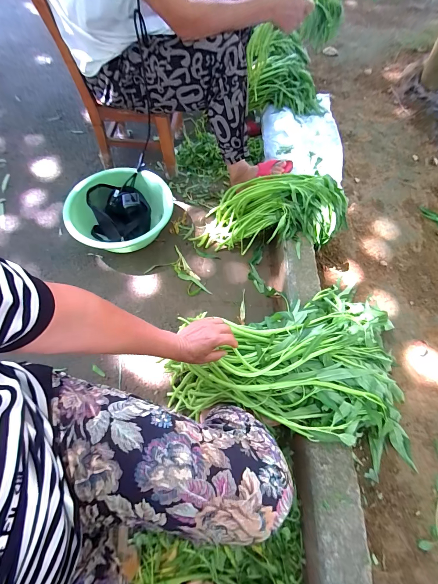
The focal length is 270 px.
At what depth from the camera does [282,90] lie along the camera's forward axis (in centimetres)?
111.3

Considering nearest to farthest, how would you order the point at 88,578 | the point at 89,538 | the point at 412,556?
1. the point at 88,578
2. the point at 89,538
3. the point at 412,556

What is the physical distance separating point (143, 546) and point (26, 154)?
141.1 cm

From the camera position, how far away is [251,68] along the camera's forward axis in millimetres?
1019

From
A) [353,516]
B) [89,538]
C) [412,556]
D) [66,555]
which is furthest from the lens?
[412,556]

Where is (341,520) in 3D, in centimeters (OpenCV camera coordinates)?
(23.4, 43.6, 52.5)

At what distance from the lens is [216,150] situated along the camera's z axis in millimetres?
1146

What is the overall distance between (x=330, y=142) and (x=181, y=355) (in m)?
1.147

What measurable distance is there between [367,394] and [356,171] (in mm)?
925

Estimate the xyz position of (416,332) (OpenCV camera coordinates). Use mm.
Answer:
(583, 118, 810)

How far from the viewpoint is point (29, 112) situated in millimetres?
1280

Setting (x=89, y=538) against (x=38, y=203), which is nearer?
(x=89, y=538)

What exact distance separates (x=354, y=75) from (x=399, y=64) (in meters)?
0.236

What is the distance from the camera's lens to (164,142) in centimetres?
100.2

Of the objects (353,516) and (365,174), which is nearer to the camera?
(353,516)

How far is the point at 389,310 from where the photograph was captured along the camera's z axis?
0.844 meters

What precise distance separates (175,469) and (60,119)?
1.530 metres

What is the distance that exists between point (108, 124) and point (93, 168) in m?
0.181

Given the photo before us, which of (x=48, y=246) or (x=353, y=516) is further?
(x=48, y=246)

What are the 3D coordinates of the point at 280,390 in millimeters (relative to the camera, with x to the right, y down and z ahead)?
(130, 208, 581)

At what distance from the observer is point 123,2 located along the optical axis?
65.2cm

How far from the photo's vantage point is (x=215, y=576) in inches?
22.21

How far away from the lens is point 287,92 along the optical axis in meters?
1.107
